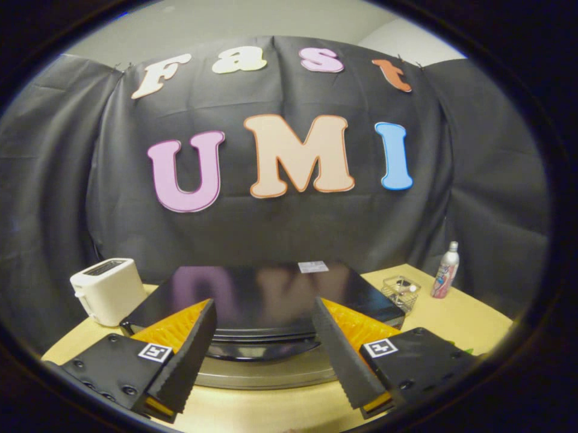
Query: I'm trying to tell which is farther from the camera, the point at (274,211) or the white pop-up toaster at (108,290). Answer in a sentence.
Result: Given the point at (274,211) and the white pop-up toaster at (108,290), the farther one from the lens is the point at (274,211).
